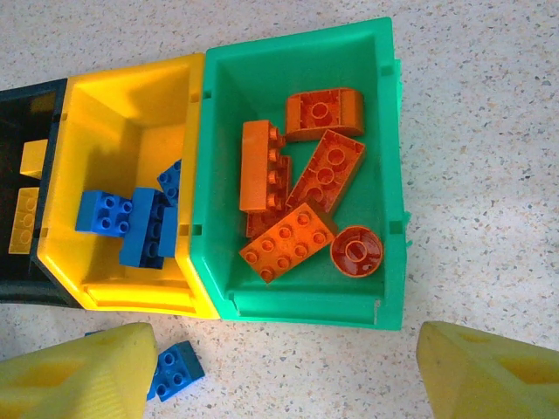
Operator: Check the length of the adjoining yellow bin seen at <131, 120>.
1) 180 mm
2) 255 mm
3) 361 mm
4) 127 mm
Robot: 1
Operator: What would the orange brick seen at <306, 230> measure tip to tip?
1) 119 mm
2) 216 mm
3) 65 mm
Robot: 3
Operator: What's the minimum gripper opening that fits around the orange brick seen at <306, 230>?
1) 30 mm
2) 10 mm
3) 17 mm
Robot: 1
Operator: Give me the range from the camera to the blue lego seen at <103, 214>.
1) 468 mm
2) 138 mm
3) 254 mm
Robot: 3
